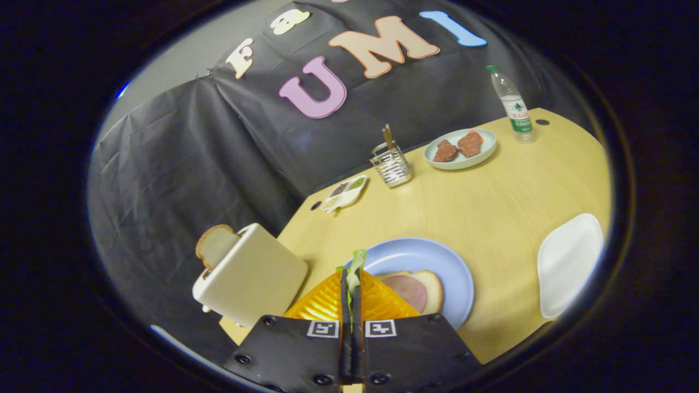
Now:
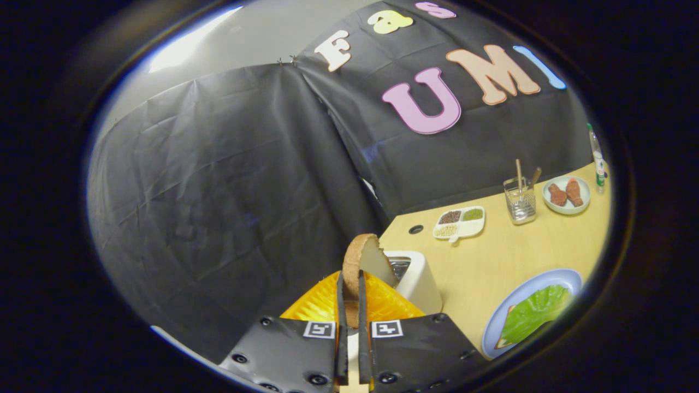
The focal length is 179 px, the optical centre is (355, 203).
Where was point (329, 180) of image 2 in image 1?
[243, 177]
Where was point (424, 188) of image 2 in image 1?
[328, 167]
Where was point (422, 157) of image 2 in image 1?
[319, 140]
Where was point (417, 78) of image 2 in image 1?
[304, 70]
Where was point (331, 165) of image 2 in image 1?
[244, 163]
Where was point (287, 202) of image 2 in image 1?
[212, 203]
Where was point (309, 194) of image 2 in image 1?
[228, 193]
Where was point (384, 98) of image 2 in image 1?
[281, 94]
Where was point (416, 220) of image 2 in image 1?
[319, 197]
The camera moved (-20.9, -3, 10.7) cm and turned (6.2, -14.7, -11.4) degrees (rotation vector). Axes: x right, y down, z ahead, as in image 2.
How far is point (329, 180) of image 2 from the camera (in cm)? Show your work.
Match in image 1: (243, 177)
Lens distortion: too large to triangulate
Depth ≈ 84.9 cm
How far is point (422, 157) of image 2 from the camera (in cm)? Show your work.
Match in image 1: (319, 140)
Lens distortion: too large to triangulate
Depth ≈ 76.9 cm
